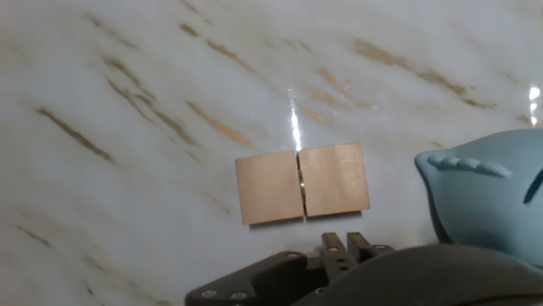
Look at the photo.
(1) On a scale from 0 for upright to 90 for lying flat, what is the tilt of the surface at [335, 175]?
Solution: About 89°.
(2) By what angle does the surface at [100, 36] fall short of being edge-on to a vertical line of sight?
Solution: About 90°.
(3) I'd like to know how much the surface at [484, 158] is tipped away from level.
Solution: About 71°.
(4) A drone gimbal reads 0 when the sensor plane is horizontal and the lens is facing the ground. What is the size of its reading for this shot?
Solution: About 8°.
